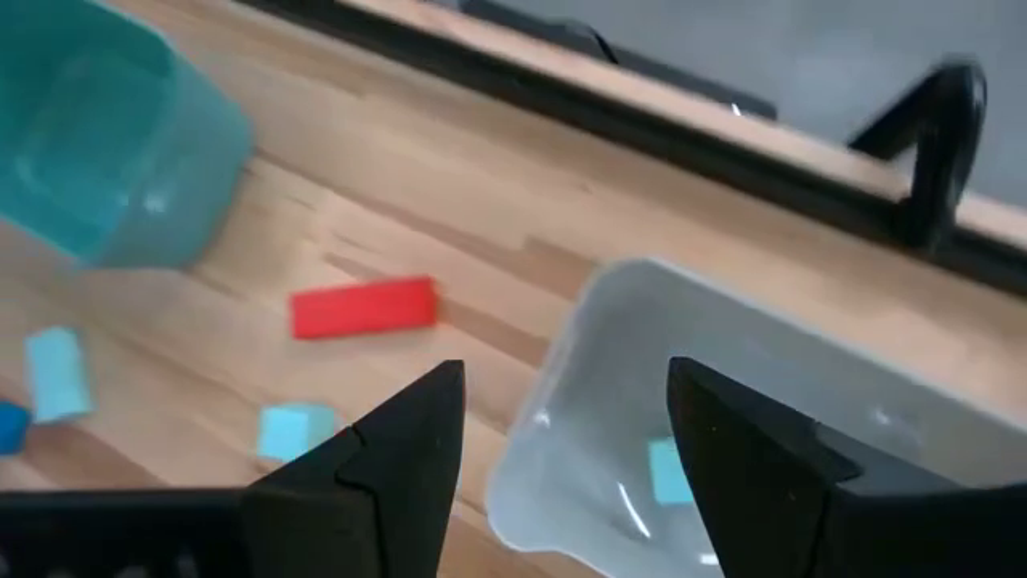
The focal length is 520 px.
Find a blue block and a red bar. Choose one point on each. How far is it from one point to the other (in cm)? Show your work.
Blue block: at (671, 490), depth ~ 25.7 cm
Red bar: at (382, 305), depth ~ 31.6 cm
Offset in the image plane ~ 18.2 cm
Depth offset = 31.6 - 25.7 = 5.9 cm
Distance = sqrt(offset in the image plane**2 + depth offset**2) = sqrt(18.2**2 + 5.9**2) = 19.1 cm
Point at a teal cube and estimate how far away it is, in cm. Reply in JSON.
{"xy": [297, 424], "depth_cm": 30.1}
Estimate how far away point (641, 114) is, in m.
0.301
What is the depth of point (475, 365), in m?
0.316
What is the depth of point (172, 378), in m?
0.354
